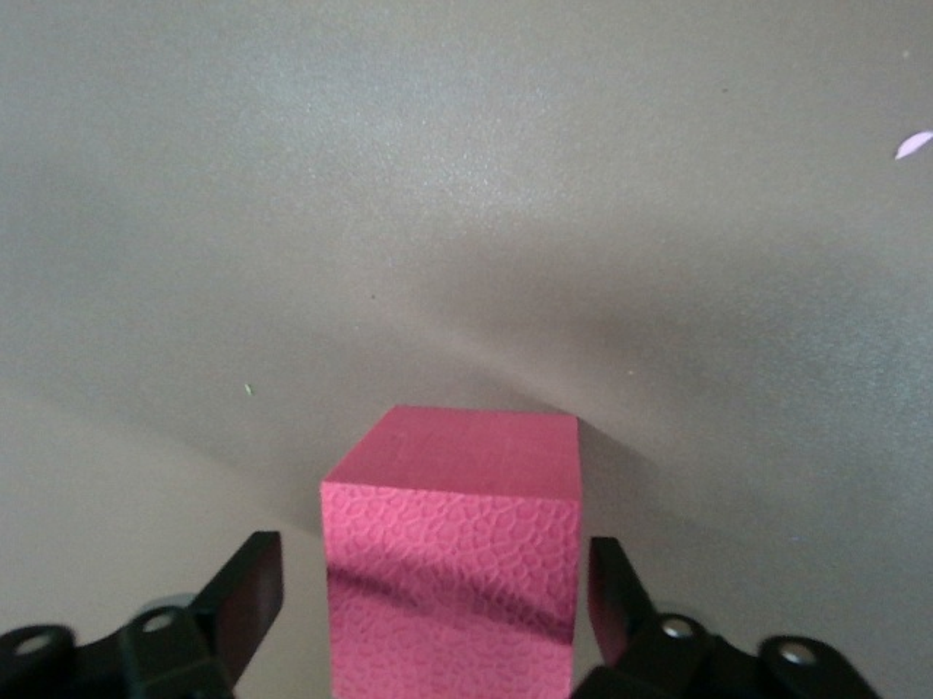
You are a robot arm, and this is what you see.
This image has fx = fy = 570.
Please give the three-axis offset from the jaws to the pink block @ (452,508). Give it in centimetres. Roughly is fine. Spell it out. Answer: One centimetre right / three centimetres up / three centimetres back.
